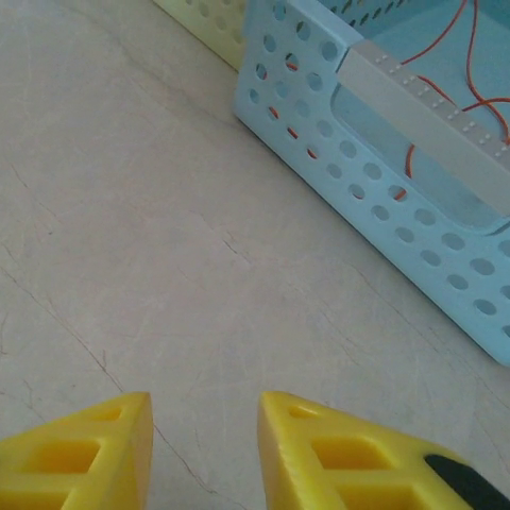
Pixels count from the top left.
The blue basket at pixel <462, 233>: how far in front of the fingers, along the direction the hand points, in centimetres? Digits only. 8.5
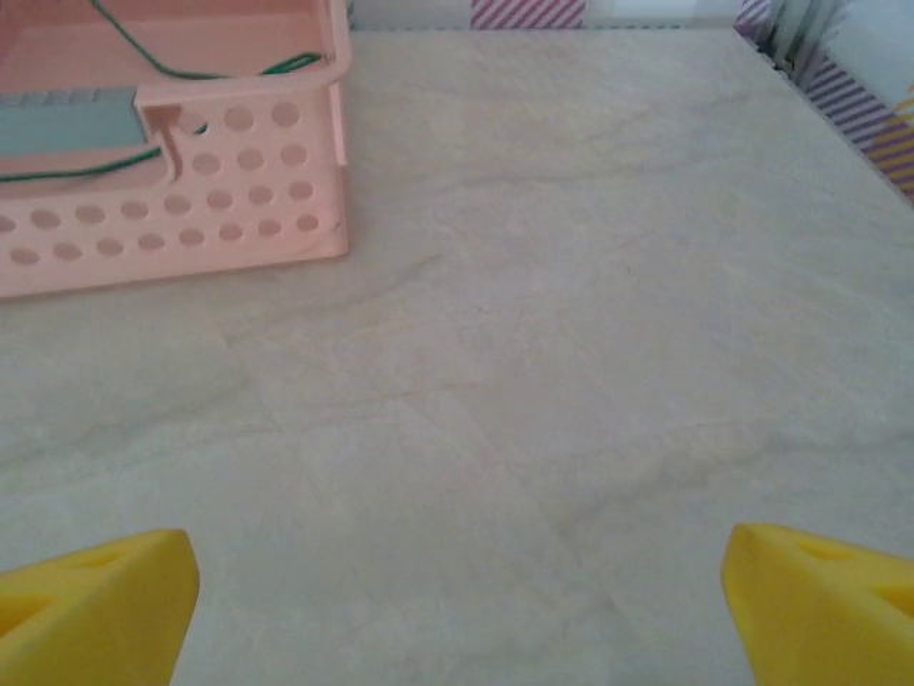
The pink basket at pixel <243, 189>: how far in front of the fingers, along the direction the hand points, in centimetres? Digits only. 13.6
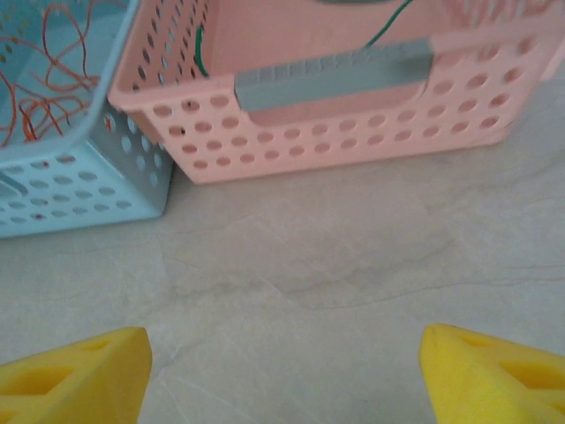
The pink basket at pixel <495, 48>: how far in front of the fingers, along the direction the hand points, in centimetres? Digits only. 8.7
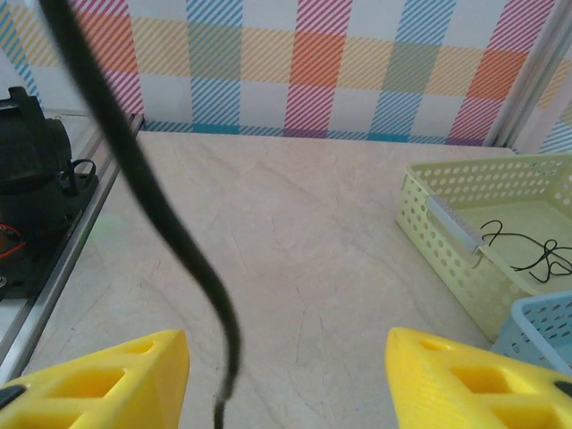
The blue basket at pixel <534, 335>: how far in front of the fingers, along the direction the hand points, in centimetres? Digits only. 11.5
